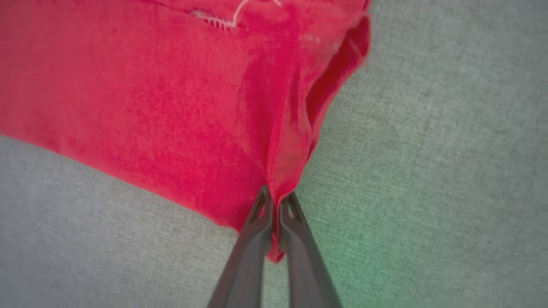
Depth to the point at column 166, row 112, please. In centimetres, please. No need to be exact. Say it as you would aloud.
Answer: Ten centimetres
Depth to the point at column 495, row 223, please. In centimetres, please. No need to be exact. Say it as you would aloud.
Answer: Ten centimetres
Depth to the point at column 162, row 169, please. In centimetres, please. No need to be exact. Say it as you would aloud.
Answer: Ten centimetres
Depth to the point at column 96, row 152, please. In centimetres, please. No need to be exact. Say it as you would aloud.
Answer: Eleven centimetres
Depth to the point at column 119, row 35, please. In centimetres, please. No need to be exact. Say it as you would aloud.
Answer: Ten centimetres
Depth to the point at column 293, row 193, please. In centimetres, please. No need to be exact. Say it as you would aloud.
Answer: Nine centimetres
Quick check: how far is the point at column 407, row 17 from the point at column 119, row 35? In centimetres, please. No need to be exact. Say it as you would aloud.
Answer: Thirteen centimetres
